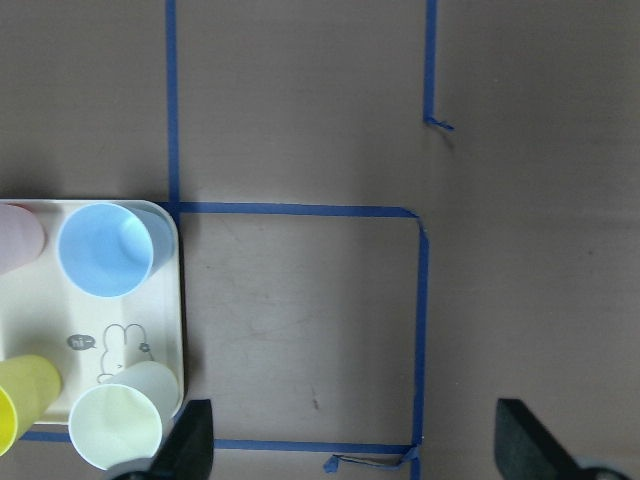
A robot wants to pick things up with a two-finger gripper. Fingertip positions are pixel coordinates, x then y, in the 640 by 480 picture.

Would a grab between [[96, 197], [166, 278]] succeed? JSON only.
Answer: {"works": true}

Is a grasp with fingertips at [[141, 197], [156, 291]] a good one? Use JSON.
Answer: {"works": true}

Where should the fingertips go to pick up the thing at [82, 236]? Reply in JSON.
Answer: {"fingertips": [[106, 196], [136, 297]]}

